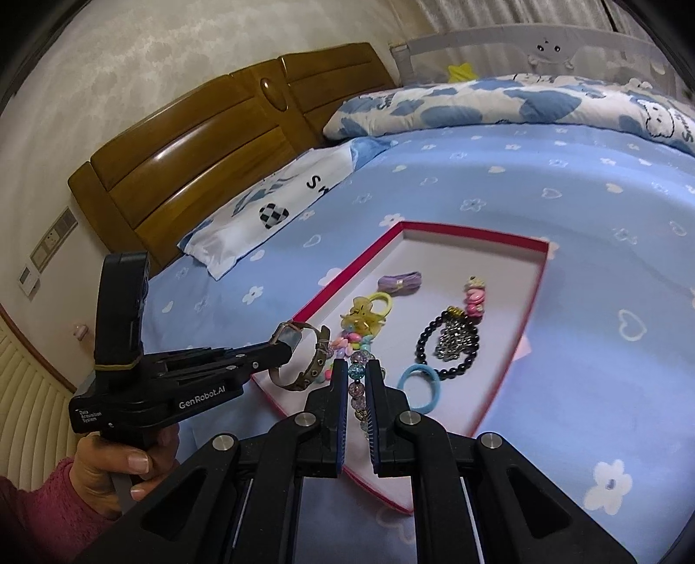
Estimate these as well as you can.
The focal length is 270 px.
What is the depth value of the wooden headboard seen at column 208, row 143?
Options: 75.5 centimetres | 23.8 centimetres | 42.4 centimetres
75.5 centimetres

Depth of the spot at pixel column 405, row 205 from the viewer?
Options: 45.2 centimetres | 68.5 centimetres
45.2 centimetres

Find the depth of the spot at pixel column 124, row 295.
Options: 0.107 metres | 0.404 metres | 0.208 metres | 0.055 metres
0.107 metres

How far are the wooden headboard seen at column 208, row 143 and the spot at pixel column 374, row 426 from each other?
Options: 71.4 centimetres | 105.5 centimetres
105.5 centimetres

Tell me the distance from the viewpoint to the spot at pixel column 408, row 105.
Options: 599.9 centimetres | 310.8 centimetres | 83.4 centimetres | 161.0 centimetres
83.4 centimetres

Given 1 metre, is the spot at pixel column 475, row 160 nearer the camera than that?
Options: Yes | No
Yes

